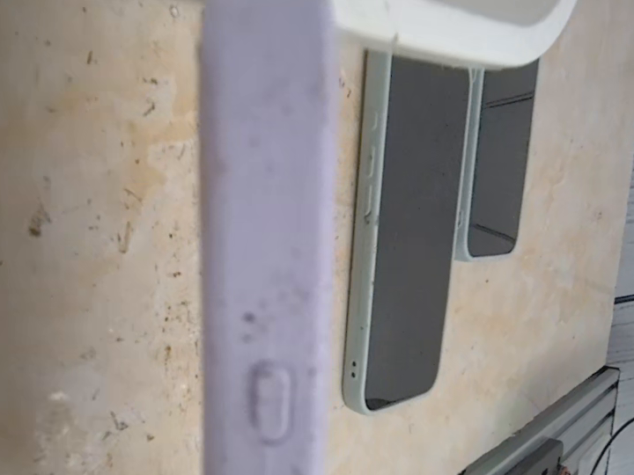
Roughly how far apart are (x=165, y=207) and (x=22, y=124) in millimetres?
46

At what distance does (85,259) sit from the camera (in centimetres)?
14.5

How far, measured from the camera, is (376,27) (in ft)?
0.342

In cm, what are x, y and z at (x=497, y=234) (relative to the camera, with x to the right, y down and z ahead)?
(9.8, 0.2, 35.9)

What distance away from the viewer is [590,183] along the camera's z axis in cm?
53.2

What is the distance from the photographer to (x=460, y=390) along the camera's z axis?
36.1 cm

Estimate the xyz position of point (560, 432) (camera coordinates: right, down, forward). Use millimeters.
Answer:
(196, 154, 510)

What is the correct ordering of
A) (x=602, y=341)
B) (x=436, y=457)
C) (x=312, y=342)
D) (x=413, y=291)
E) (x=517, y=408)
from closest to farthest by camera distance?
1. (x=312, y=342)
2. (x=413, y=291)
3. (x=436, y=457)
4. (x=517, y=408)
5. (x=602, y=341)

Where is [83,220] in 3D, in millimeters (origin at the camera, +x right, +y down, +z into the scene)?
(-59, -4, 144)

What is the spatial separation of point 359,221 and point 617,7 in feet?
1.270

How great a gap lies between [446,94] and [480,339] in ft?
0.506

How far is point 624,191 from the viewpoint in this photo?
0.621m

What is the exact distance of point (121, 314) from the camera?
0.156 metres

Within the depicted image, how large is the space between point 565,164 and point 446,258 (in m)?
0.210

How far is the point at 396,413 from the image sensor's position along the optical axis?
0.299m

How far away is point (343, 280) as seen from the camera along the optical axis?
246 mm

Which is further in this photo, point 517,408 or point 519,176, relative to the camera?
point 517,408

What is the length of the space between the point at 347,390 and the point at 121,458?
118mm

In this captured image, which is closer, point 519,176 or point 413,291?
point 413,291

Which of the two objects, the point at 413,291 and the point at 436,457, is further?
the point at 436,457

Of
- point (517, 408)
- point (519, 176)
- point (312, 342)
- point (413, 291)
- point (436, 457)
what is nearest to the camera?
point (312, 342)

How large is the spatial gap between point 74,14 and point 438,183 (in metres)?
0.191

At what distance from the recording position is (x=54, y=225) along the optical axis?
0.138 meters
